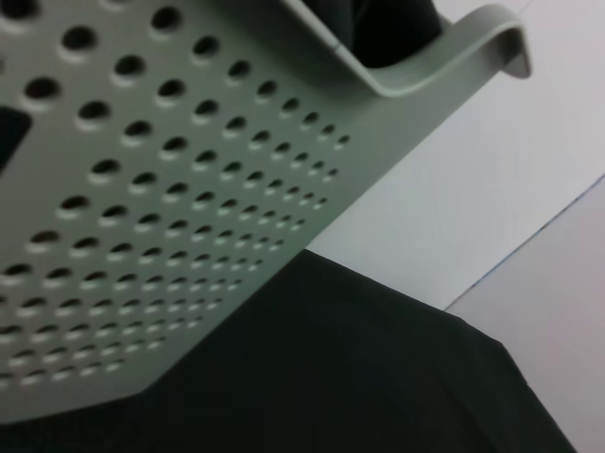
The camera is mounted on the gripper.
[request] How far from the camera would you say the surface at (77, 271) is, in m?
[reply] around 0.143 metres
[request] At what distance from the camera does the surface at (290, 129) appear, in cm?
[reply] around 14.6 centimetres
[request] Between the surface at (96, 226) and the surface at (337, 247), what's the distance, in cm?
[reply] around 57.1 centimetres
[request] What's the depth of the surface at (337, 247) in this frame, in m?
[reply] around 0.696 metres
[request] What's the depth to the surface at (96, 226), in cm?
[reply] around 13.3 centimetres
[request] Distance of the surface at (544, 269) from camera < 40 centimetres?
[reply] no
